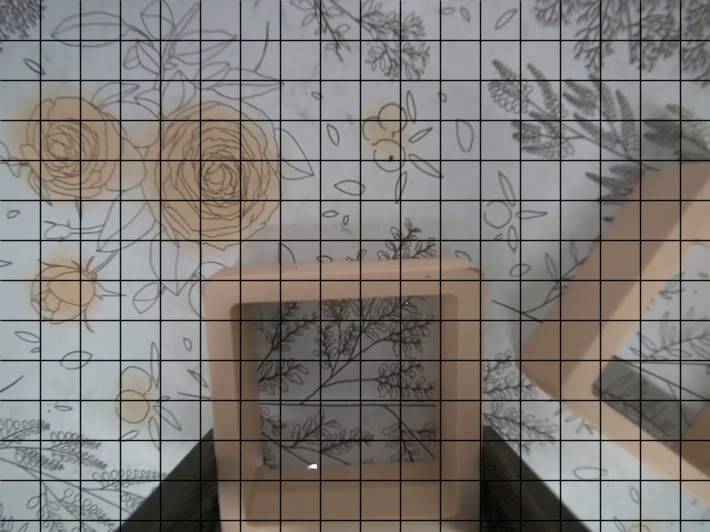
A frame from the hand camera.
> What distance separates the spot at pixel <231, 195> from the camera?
Close to 9.2 cm.
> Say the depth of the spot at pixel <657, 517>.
The camera is 11.1 cm from the spot at pixel <657, 517>.
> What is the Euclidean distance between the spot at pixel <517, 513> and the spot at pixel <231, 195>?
They're about 10.3 cm apart.
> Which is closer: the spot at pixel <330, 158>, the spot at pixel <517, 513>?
The spot at pixel <517, 513>.
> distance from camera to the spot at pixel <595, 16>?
Looks like 9.1 cm.
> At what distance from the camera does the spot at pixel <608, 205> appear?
Roughly 9.8 cm from the viewpoint.
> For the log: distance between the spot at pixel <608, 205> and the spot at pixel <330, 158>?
approx 8.5 cm
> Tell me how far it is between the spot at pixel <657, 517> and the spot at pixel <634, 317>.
The distance is about 8.1 cm.
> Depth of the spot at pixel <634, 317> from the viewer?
Maybe 8.3 cm.
